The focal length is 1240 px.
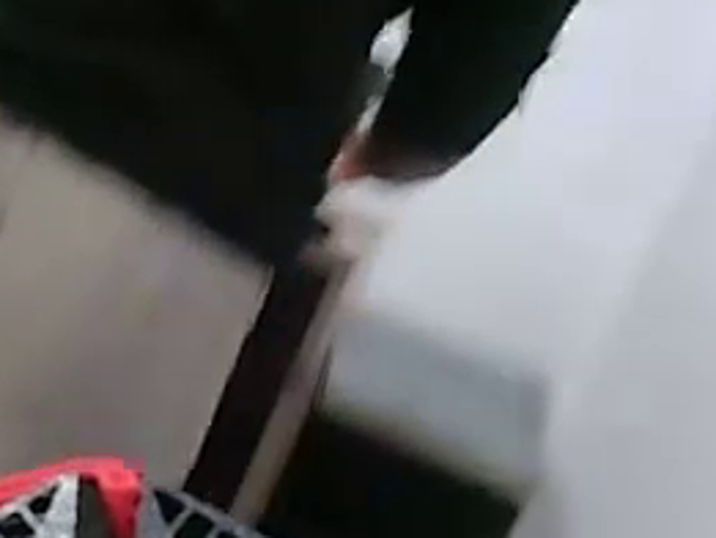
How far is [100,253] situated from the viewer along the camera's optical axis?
2.315 feet

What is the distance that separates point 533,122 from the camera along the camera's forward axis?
5.245 feet

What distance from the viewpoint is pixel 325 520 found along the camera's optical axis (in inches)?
55.84

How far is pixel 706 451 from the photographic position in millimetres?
1415

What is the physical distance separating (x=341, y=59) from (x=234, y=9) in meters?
0.09

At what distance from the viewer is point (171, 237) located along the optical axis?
72.0 cm

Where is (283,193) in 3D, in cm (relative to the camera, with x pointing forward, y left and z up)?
(75.9, 4.5, 4.6)

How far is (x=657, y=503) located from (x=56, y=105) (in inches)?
39.16

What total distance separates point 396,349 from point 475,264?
0.549 ft

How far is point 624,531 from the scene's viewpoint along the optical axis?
1.50 m

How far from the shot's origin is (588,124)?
5.188 ft

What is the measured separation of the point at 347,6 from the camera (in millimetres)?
733

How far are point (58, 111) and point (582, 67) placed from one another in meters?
1.01

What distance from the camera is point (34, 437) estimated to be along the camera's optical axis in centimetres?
74.7

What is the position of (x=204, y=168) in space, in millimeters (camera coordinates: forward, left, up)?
(717, 88, 58)

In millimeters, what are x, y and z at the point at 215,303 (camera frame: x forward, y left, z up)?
(761, 87, -21)

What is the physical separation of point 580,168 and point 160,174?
96.5cm
